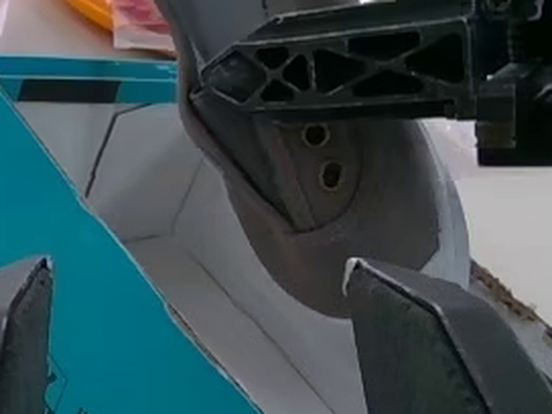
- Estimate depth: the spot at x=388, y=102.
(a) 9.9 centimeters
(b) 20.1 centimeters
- b
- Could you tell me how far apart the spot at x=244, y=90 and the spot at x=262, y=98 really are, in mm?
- 6 millimeters.
